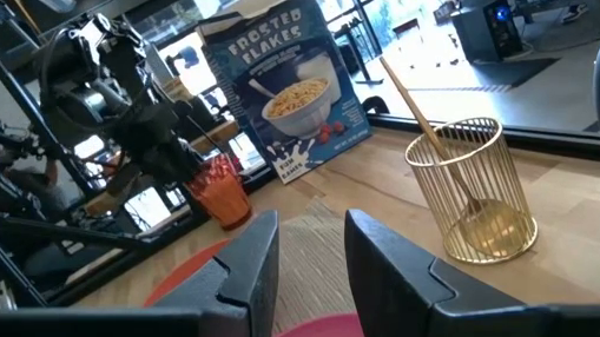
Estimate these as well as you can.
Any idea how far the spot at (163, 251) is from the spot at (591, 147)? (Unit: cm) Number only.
70.6

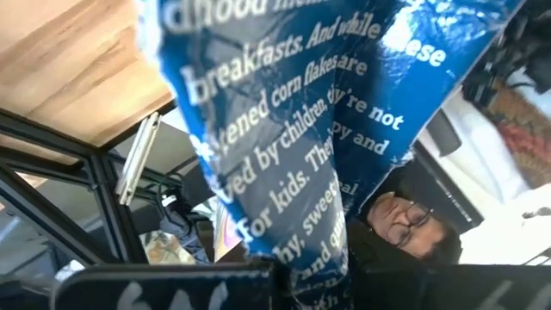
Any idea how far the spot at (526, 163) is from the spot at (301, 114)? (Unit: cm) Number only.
368.7

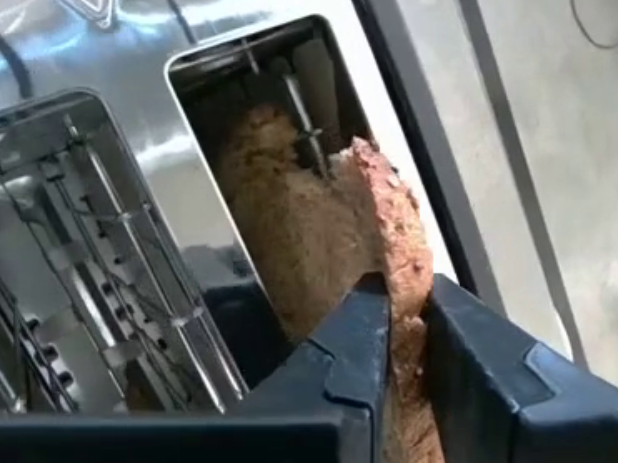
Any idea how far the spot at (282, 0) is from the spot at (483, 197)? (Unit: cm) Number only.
159.3

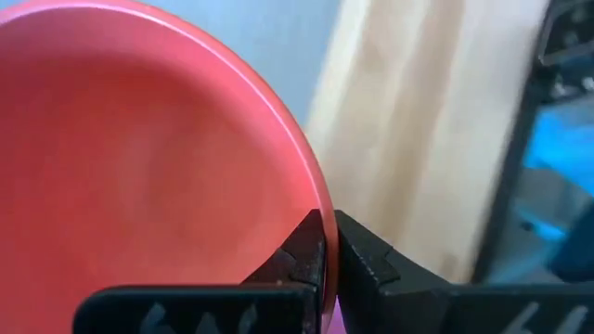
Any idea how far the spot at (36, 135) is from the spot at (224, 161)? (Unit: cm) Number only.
7.5

